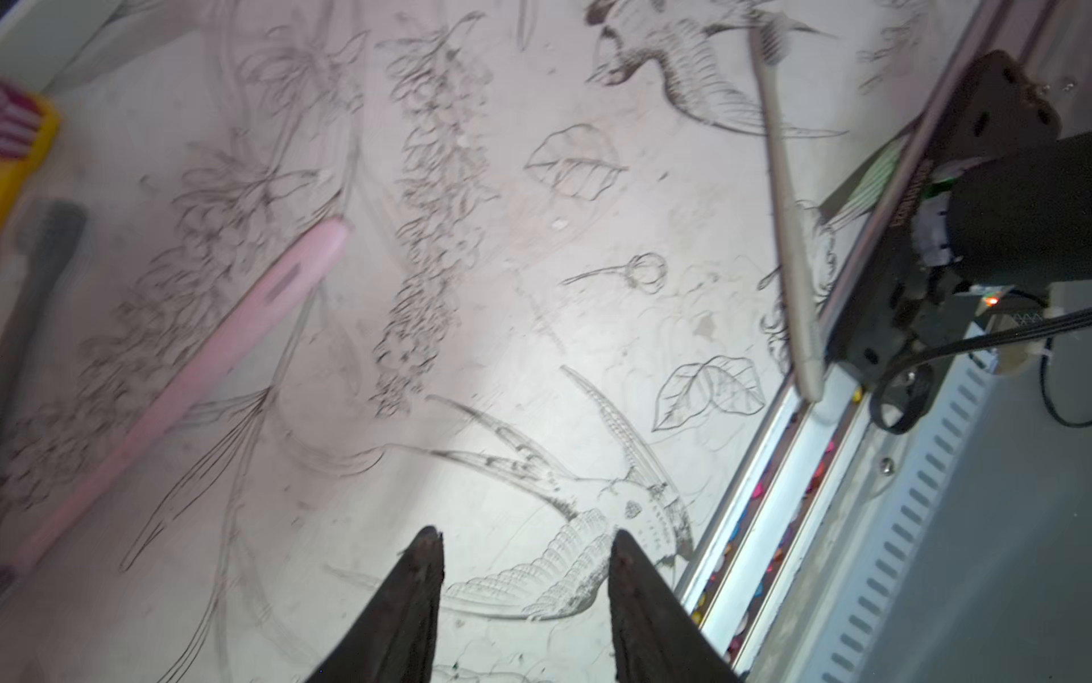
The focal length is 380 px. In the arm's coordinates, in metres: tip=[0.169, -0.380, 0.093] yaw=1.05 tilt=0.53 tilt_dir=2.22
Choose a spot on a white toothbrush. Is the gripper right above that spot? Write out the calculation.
White toothbrush: at (771, 29)
Going straight down, the gripper lands at: (488, 455)
Error right in the picture ≈ 0.150 m
Error up in the picture ≈ 0.204 m
Picture right, in the arm's axes = (cos(yaw), sin(yaw)) = (cos(1.05), sin(1.05)) = (0.498, 0.867)
Picture up, in the arm's axes = (-sin(yaw), cos(yaw)) = (-0.867, 0.498)
Move = error right * picture right + error up * picture up = 0.150 * (0.498, 0.867) + 0.204 * (-0.867, 0.498) = (-0.102, 0.232) m
New position = tip + move = (0.169, -0.380) + (-0.102, 0.232) = (0.067, -0.148) m
Length of the move = sqrt((-0.102)^2 + 0.232^2) = 0.253 m
Lined up (within 0.02 m)? 0.253 >= 0.02, so no
